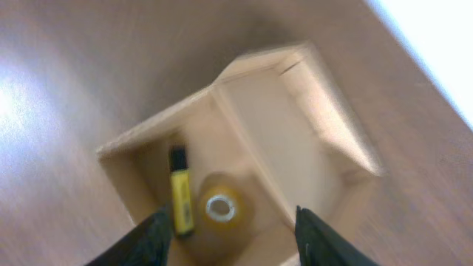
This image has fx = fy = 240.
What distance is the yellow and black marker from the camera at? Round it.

30cm.

